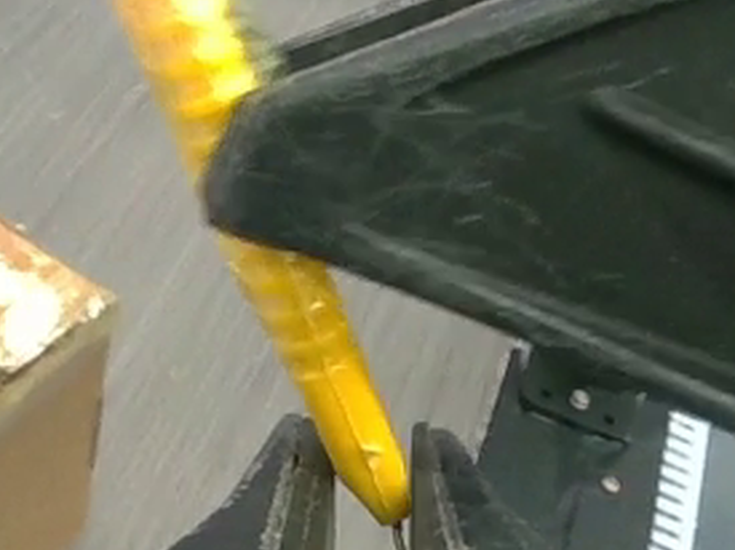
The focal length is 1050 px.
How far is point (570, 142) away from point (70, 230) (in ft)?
1.799

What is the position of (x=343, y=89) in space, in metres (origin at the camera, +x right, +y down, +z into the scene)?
(-0.002, -0.017, 0.096)

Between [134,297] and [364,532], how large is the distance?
0.186 meters

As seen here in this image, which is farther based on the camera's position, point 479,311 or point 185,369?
point 185,369

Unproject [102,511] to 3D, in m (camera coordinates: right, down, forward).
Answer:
(-0.128, 0.115, 0.509)

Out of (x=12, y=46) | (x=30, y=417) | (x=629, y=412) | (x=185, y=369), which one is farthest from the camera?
(x=12, y=46)

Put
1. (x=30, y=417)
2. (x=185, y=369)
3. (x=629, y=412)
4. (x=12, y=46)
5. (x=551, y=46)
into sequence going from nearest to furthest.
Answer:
(x=551, y=46), (x=30, y=417), (x=185, y=369), (x=629, y=412), (x=12, y=46)

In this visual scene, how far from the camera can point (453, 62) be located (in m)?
0.095

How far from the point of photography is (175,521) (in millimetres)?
514

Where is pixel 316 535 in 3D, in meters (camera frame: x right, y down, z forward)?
(-0.005, 0.027, 0.107)

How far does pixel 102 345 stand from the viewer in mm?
374

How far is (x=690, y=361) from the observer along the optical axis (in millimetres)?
108

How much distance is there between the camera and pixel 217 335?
592mm

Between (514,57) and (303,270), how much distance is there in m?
0.030

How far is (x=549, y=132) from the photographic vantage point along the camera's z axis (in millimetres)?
99

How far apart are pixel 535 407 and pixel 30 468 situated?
313 millimetres

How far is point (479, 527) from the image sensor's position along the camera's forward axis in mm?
99

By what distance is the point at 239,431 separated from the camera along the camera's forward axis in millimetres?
555

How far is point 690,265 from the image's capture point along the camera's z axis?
0.346ft

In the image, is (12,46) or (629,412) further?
(12,46)

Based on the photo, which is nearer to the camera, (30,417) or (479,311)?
(479,311)

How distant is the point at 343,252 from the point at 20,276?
28.3 cm
